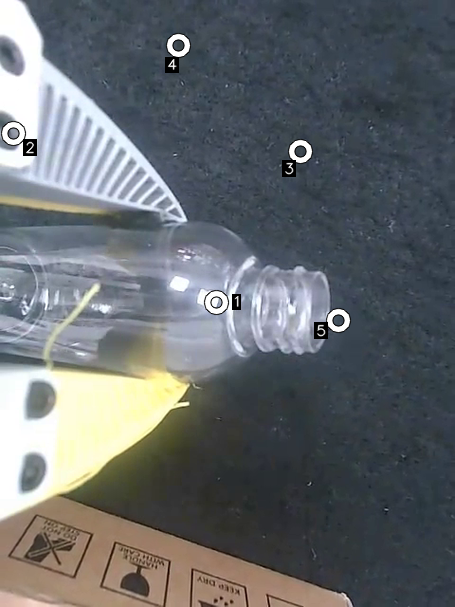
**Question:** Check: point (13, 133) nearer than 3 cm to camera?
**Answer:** no

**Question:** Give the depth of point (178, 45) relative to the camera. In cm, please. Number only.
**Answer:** 16.3

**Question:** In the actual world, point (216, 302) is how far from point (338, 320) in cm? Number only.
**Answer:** 8.5

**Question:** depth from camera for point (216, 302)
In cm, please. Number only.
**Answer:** 10.4

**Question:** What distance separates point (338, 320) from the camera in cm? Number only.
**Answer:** 17.4

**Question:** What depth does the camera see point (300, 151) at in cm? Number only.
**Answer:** 16.9

